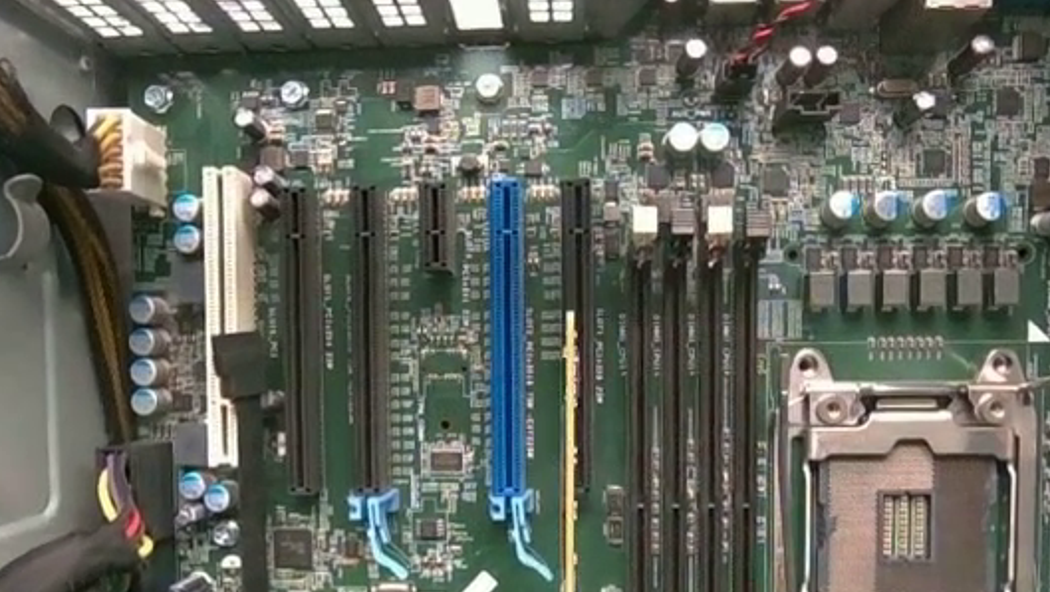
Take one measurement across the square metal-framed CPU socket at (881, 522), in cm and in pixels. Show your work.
Physical span ≈ 7.6 cm
Endpoints: (773, 522), (1035, 522)
Span in pixels = 1035 - 773 = 262 px
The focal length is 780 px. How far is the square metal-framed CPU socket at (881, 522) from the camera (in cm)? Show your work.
Depth = focal length · physical span / span in pixels = 780 · 7.6 / 262 = 22.6 cm
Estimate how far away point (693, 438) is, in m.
0.23
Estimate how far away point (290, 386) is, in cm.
22.7
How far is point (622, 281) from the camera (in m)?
0.23
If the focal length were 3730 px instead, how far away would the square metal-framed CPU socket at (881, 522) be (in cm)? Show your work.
Depth = focal length · physical span / span in pixels = 3730 · 7.6 / 262 = 108.2 cm
